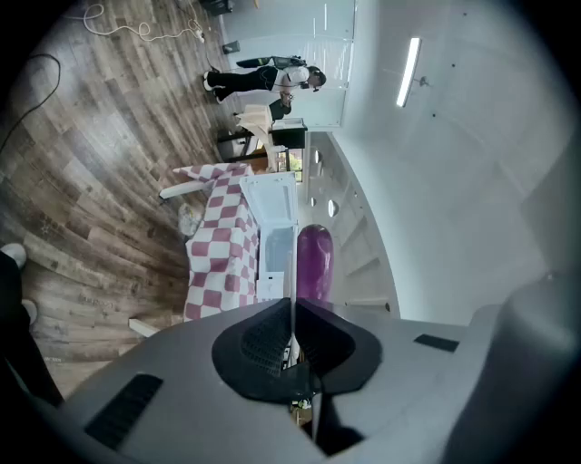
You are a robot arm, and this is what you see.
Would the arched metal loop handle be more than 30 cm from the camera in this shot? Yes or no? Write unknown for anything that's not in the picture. unknown
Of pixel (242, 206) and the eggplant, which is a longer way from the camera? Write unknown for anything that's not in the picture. Pixel (242, 206)
